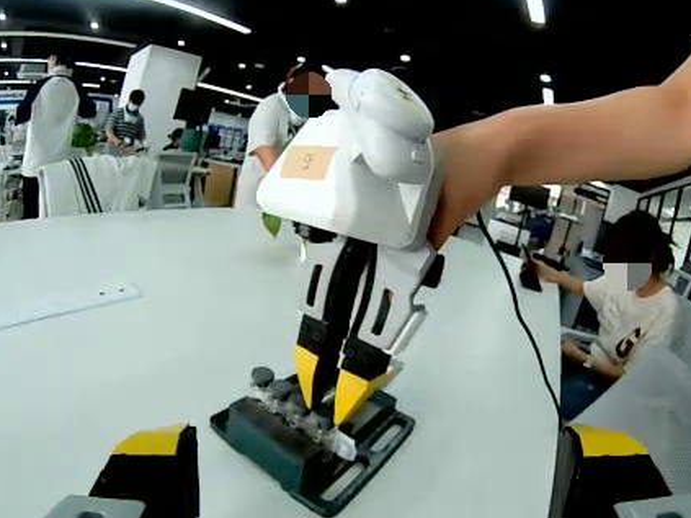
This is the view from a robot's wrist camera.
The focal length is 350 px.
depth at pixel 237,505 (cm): 19
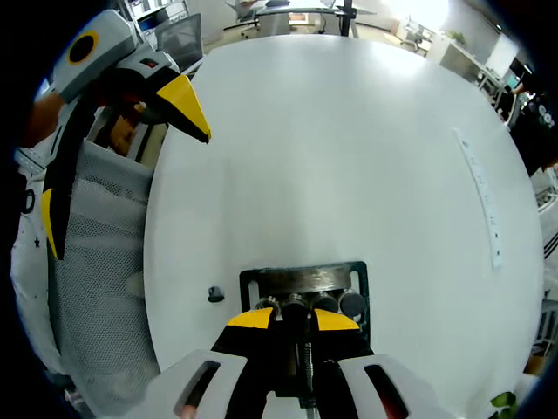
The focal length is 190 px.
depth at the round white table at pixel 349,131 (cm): 23
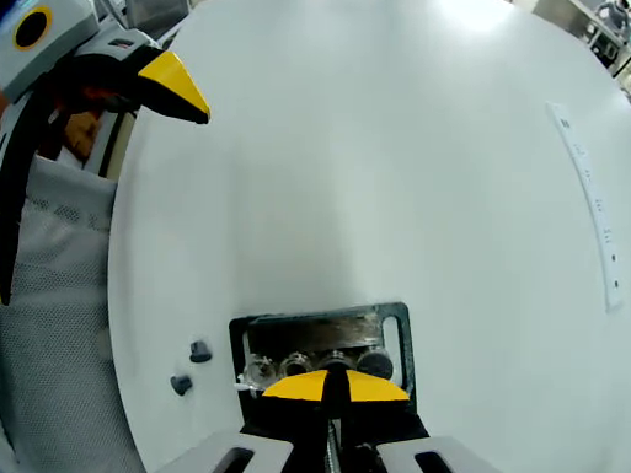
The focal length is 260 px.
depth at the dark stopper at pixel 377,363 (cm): 12
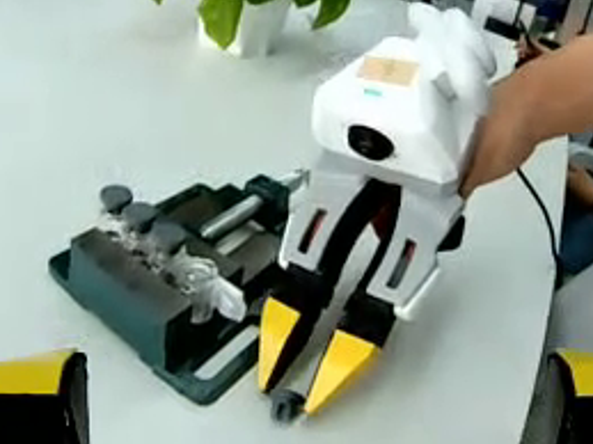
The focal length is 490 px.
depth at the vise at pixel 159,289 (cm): 23
